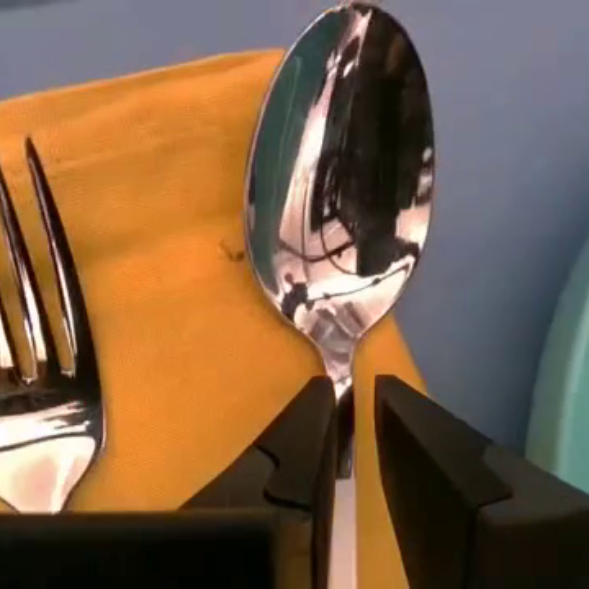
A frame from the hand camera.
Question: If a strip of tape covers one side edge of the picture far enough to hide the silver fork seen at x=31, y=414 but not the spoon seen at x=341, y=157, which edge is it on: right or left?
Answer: left

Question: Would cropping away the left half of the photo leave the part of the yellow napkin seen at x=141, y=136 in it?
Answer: no

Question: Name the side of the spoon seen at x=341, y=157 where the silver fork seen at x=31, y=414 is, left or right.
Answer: left

